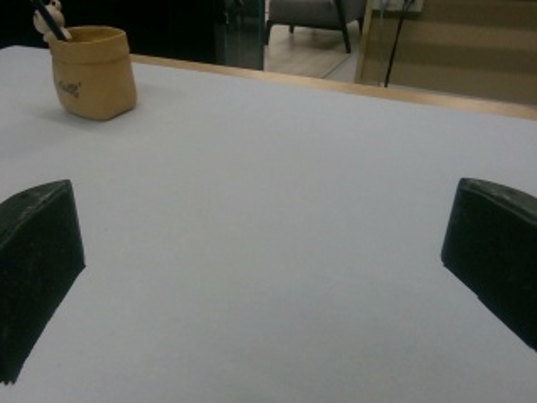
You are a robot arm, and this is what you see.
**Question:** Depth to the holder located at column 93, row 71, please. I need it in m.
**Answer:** Approximately 0.344 m

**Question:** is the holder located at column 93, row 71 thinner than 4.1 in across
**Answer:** Yep

